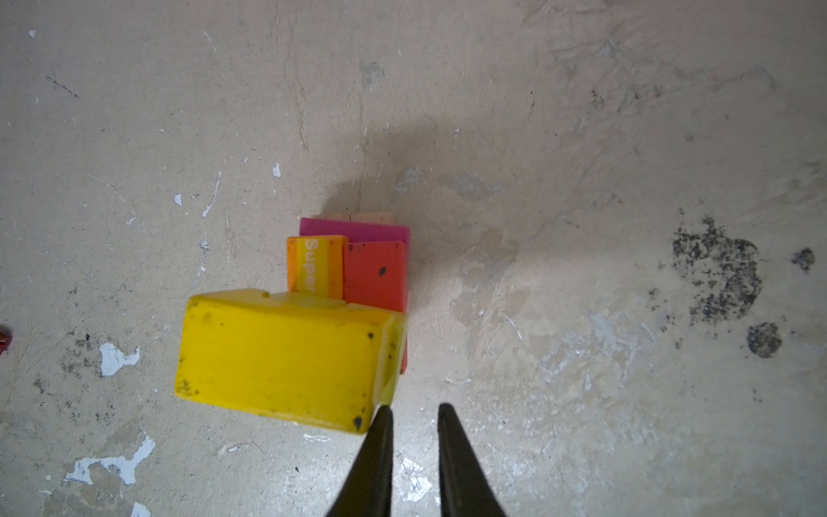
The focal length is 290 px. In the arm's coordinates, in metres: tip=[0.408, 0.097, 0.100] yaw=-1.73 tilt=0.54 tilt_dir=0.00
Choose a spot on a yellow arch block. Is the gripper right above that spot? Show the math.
Yellow arch block: at (287, 358)
Where the gripper would land: (423, 353)
Error right in the image ≈ -0.033 m
Error up in the image ≈ 0.023 m
Image right, in the arm's axes = (cos(yaw), sin(yaw)) = (cos(-1.73), sin(-1.73)) = (-0.159, -0.987)
Image up, in the arm's axes = (-sin(yaw), cos(yaw)) = (0.987, -0.159)
Move = error right × image right + error up × image up = -0.033 × (-0.159, -0.987) + 0.023 × (0.987, -0.159) = (0.028, 0.029) m
Target = tip + move = (0.408, 0.097) + (0.028, 0.029) = (0.436, 0.126) m
Length of the move = √(0.028² + 0.029²) = 0.040 m
Lined up (within 0.02 m)? 0.040 ≥ 0.02, so no
